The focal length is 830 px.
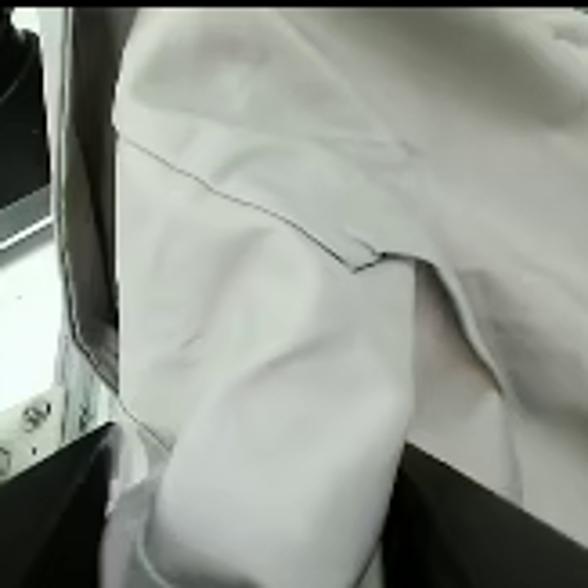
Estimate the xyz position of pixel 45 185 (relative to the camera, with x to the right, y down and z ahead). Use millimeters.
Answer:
(-194, -84, 640)

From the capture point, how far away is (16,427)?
0.489 meters

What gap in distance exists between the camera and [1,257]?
0.643 meters

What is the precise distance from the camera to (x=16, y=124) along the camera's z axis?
1.998 ft

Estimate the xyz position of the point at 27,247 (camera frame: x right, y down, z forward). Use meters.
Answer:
(-0.206, -0.037, 0.631)

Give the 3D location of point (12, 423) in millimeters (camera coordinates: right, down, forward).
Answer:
(-172, 79, 492)

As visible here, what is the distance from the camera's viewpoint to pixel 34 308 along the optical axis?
576 millimetres

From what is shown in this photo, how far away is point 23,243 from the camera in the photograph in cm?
63.7

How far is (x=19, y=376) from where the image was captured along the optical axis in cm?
53.6

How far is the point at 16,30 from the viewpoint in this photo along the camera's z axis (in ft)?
2.058

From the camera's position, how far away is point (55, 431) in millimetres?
471

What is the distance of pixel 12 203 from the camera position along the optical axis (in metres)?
0.644
